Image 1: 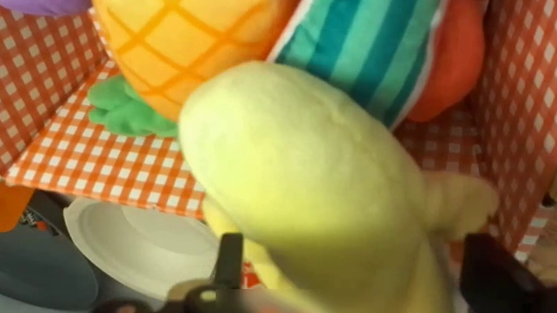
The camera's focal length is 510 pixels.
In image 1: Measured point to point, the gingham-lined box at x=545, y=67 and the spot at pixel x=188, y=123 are 11.9 centimetres apart.
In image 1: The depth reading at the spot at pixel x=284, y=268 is 15.7 centimetres.
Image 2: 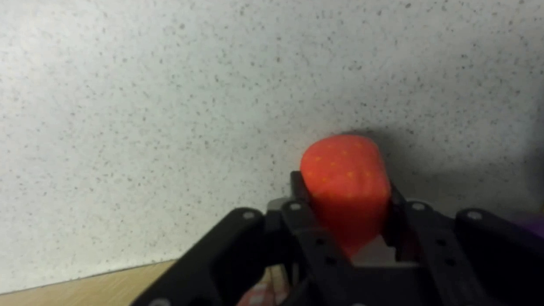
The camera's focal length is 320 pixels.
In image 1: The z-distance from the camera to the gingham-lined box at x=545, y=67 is 17.8 centimetres.
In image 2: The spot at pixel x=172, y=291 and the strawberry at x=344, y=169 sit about 8.7 centimetres from each other.
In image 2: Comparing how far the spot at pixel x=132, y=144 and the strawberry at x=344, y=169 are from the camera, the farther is the spot at pixel x=132, y=144.
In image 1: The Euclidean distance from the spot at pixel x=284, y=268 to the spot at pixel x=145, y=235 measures 32.5 centimetres.
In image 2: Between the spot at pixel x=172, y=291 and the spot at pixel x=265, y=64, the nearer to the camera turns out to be the spot at pixel x=172, y=291.
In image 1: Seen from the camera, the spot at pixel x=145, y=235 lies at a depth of 45.5 centimetres.
